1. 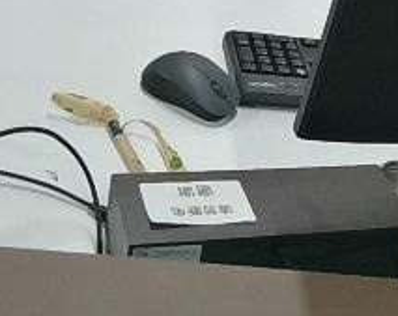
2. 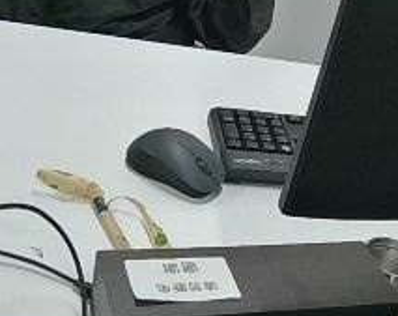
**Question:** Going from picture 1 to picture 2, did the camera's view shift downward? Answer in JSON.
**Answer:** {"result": "no"}

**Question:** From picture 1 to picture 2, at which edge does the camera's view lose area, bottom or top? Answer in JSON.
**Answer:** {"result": "bottom"}

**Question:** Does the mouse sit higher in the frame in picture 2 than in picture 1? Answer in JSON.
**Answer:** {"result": "no"}

